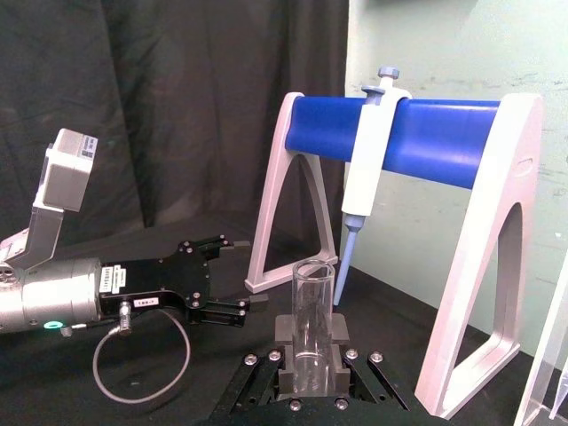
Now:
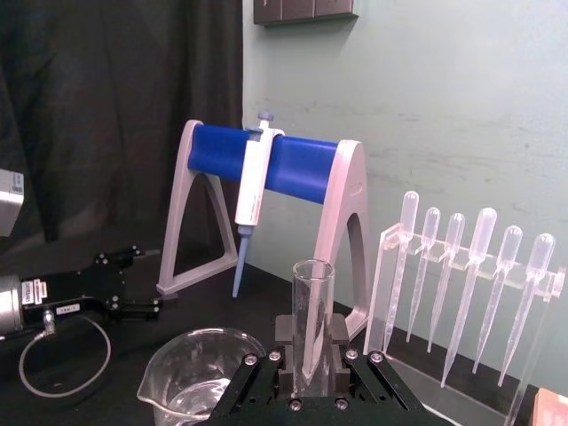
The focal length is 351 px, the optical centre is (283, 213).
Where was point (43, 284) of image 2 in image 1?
[123, 271]
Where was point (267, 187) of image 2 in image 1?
[385, 167]
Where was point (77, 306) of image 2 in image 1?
[156, 300]
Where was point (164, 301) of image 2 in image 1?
[252, 303]
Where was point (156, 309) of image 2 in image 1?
[242, 312]
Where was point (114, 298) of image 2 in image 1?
[196, 295]
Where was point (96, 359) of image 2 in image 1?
[176, 359]
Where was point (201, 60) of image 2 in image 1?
[302, 38]
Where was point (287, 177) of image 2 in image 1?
[416, 152]
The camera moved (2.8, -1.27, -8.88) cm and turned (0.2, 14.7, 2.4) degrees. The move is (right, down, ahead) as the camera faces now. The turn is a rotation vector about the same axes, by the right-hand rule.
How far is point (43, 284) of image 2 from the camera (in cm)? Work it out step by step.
In image 1: (123, 271)
Lens distortion: small
With the camera's turn undone = (123, 271) rotated by (-0.2, -14.7, -2.4) degrees = (0, 292)
Shift in x = 0 − 43 = -43 px
Pixels from centre = 0 − 283 = -283 px
Depth = (focal length × move right − pixels from centre × move ahead) / shift = (351 × 2.8 − (-283) × (-8.88)) / (-43) = (982.8 − 2513.04) / (-43) = -1530.24 / (-43) = 35.6 cm
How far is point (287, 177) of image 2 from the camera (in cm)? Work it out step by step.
In image 1: (416, 152)
Lens distortion: small
With the camera's turn undone = (416, 152) rotated by (-0.2, -14.7, -2.4) degrees = (318, 153)
Shift in x = 318 − 287 = 31 px
Pixels from centre = 318 − 283 = 35 px
Depth = (focal length × move right − pixels from centre × move ahead) / shift = (351 × 2.8 − 35 × (-8.88)) / 31 = (982.8 − (-310.8)) / 31 = 1293.6 / 31 = 41.7 cm
